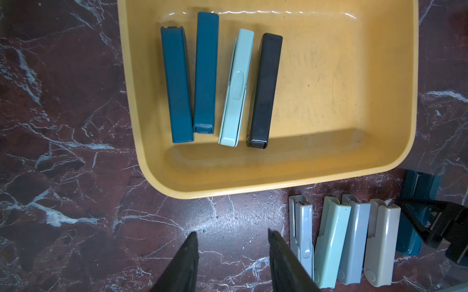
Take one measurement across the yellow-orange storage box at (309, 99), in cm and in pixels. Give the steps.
Actual size ≈ 35.3 cm
Opposite edges: (128, 99), (417, 99)
Apparent size = 417 − 128 = 289 px
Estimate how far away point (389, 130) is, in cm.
24.4
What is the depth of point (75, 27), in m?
0.219
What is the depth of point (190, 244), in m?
0.081
